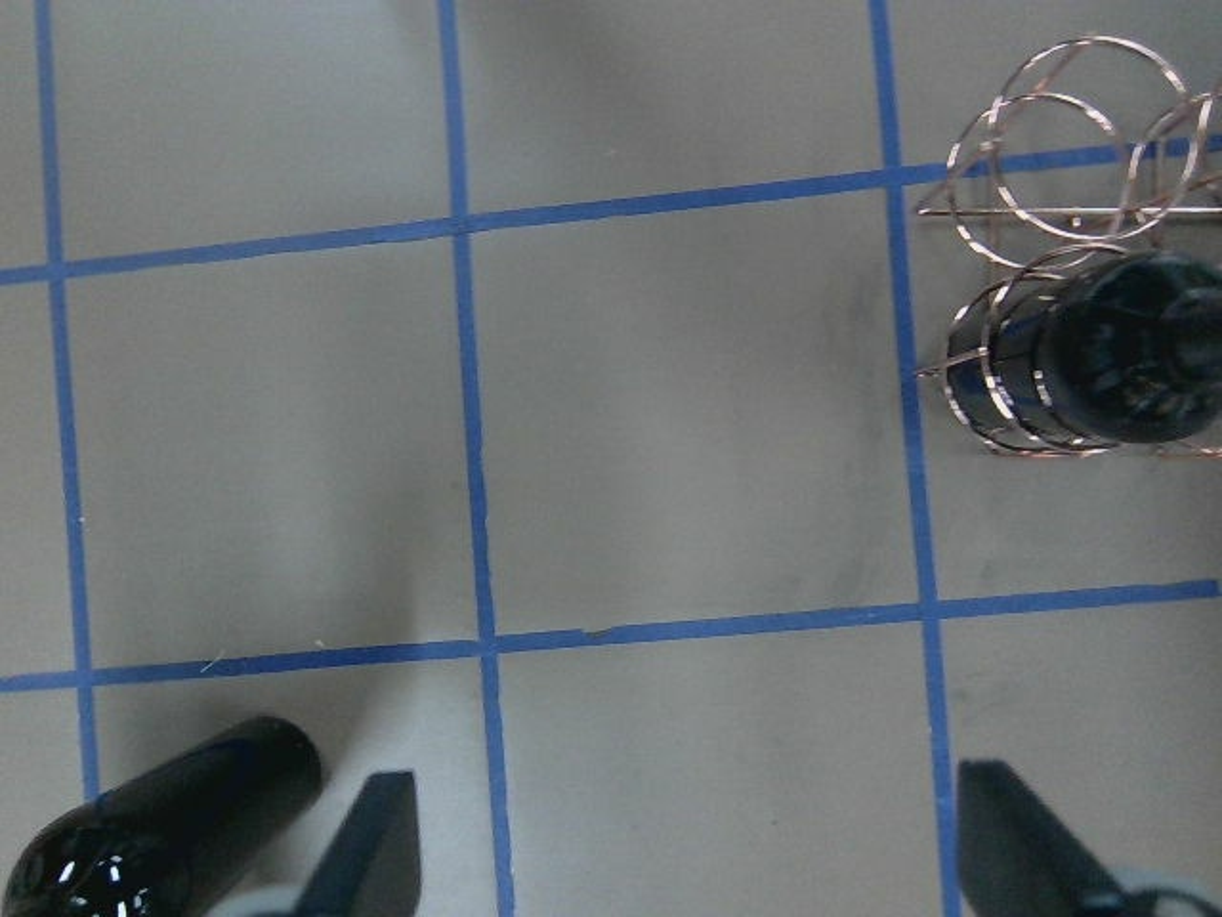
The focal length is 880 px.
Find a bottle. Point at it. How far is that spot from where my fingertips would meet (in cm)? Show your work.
Where the fingertips would meet: at (682, 784), depth ~ 16.0 cm
Bottle: at (1117, 342), depth ~ 30.8 cm
Ahead = object depth - fingertip depth = 30.8 - 16.0 = 14.8 cm
Right of the fingertips ~ 16.2 cm
Down from the fingertips ~ -9.8 cm
Straight-line distance = sqrt(ahead**2 + right**2 + down**2) = sqrt(14.8**2 + 16.2**2 + (-9.8)**2) = 24.0 cm
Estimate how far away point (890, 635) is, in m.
0.48
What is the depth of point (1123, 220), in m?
0.47
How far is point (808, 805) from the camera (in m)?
0.48
